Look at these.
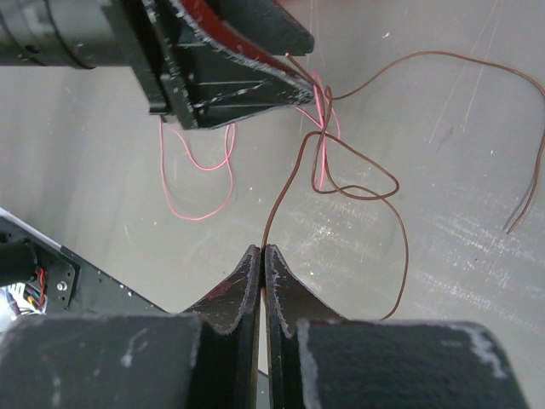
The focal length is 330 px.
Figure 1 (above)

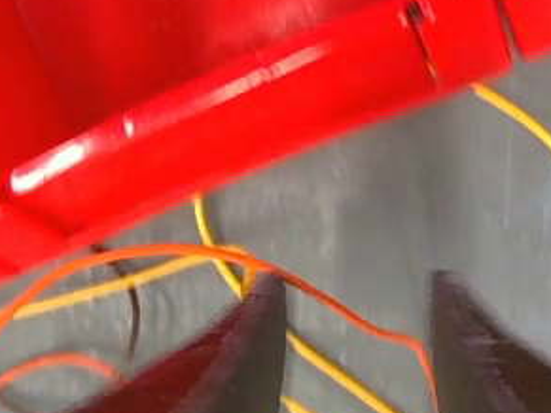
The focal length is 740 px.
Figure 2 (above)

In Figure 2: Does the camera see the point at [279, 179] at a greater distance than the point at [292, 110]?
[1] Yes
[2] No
1
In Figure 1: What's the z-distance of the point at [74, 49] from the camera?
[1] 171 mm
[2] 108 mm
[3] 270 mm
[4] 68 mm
1
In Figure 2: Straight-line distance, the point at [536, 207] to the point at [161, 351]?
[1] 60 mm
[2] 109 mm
2
